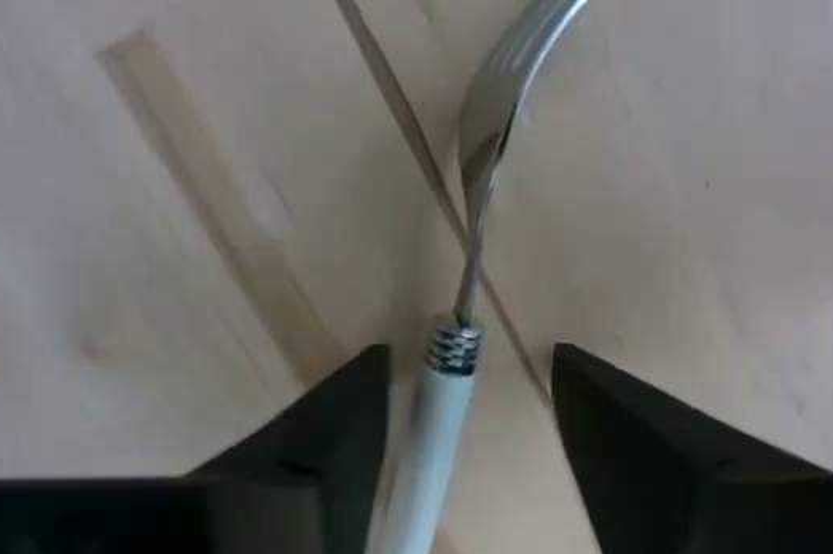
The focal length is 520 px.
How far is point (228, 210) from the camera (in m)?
0.101
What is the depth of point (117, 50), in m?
0.093
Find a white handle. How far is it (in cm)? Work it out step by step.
Pixel: (445, 389)
Edge pixels: (397, 466), (448, 479)
Apparent span = sqrt((448 - 397)**2 + (479 - 466)**2) = 53 px
Real span ~ 1.1 cm
Depth = focal length * real span / apparent span = 520 * 1.1 / 53 = 10.8 cm
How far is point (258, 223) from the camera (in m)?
0.101
